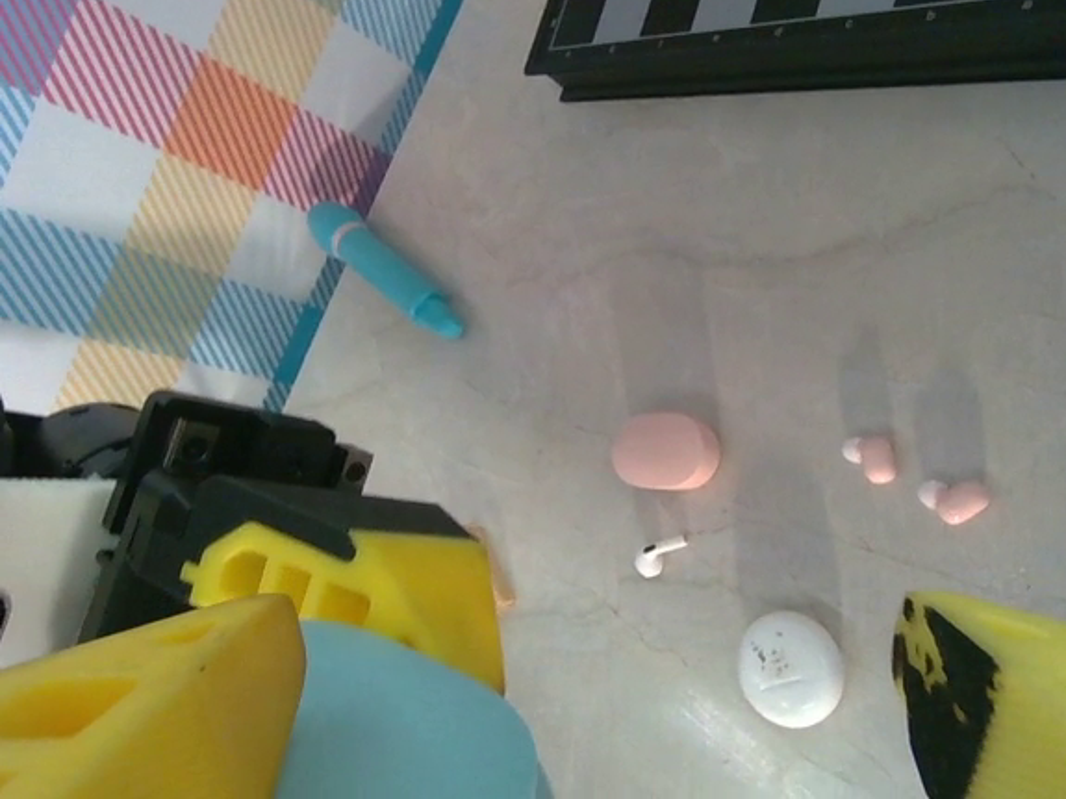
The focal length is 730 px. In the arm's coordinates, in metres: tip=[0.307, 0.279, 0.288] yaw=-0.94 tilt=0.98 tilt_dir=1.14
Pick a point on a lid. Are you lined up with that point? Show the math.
Lid: at (399, 727)
Where the gripper would land if it went straight down: (986, 624)
Gap right in the picture ≈ -0.026 m
Gap up in the picture ≈ -0.012 m
Picture right, in the arm's axes = (cos(yaw), sin(yaw)) = (cos(-0.94), sin(-0.94)) = (0.590, -0.808)
Picture up, in the arm's axes = (-sin(yaw), cos(yaw)) = (0.808, 0.590)
Move = gap right × picture right + gap up × picture up = -0.026 × (0.590, -0.808) + (-0.012) × (0.808, 0.590) = (-0.025, 0.014) m
Goal = tip + move = (0.307, 0.279) + (-0.025, 0.014) = (0.282, 0.293) m
Length of the move = √((-0.025)² + 0.014²) = 0.029 m
Lined up (within 0.02 m)? 0.029 ≥ 0.02, so no
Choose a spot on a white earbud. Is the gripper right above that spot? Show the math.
White earbud: at (659, 555)
Where the gripper would land if it went straight down: (986, 624)
Gap right in the picture ≈ -0.155 m
Gap up in the picture ≈ 0.037 m
Picture right, in the arm's axes = (cos(yaw), sin(yaw)) = (cos(-0.94), sin(-0.94)) = (0.590, -0.808)
Picture up, in the arm's axes = (-sin(yaw), cos(yaw)) = (0.808, 0.590)
Move = gap right × picture right + gap up × picture up = -0.155 × (0.590, -0.808) + 0.037 × (0.808, 0.590) = (-0.062, 0.147) m
Goal = tip + move = (0.307, 0.279) + (-0.062, 0.147) = (0.245, 0.426) m
Length of the move = √((-0.062)² + 0.147²) = 0.160 m
Lined up (within 0.02 m)? 0.160 ≥ 0.02, so no
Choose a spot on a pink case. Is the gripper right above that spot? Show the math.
Pink case: at (664, 451)
Where the gripper would land if it went straight down: (986, 624)
Gap right in the picture ≈ -0.137 m
Gap up in the picture ≈ 0.089 m
Picture right, in the arm's axes = (cos(yaw), sin(yaw)) = (cos(-0.94), sin(-0.94)) = (0.590, -0.808)
Picture up, in the arm's axes = (-sin(yaw), cos(yaw)) = (0.808, 0.590)
Move = gap right × picture right + gap up × picture up = -0.137 × (0.590, -0.808) + 0.089 × (0.808, 0.590) = (-0.009, 0.163) m
Goal = tip + move = (0.307, 0.279) + (-0.009, 0.163) = (0.298, 0.442) m
Length of the move = √((-0.009)² + 0.163²) = 0.163 m
Lined up (within 0.02 m)? 0.163 ≥ 0.02, so no
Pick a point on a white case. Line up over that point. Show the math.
White case: at (794, 668)
Where the gripper would land if it went straight down: (986, 624)
Gap right in the picture ≈ -0.078 m
Gap up in the picture ≈ -0.017 m
Picture right, in the arm's axes = (cos(yaw), sin(yaw)) = (cos(-0.94), sin(-0.94)) = (0.590, -0.808)
Picture up, in the arm's axes = (-sin(yaw), cos(yaw)) = (0.808, 0.590)
Move = gap right × picture right + gap up × picture up = -0.078 × (0.590, -0.808) + (-0.017) × (0.808, 0.590) = (-0.060, 0.053) m
Goal = tip + move = (0.307, 0.279) + (-0.060, 0.053) = (0.247, 0.332) m
Length of the move = √((-0.060)² + 0.053²) = 0.080 m
Already lined up (within 0.02 m)? 0.080 ≥ 0.02, so no
